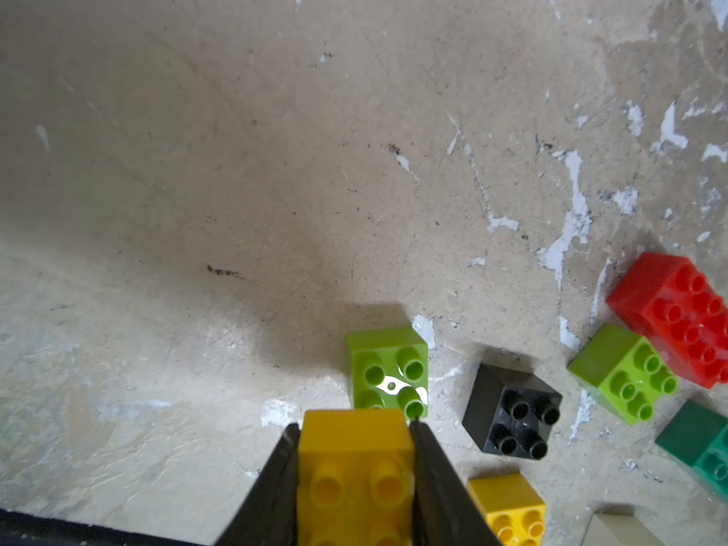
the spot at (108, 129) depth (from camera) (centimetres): 10.9
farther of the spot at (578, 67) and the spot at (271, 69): spot at (578, 67)
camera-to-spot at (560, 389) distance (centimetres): 16.4
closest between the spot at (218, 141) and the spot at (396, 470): spot at (396, 470)
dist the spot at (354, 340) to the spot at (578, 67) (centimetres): 15.1
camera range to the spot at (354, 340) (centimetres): 13.2
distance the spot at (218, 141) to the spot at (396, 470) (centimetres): 12.0
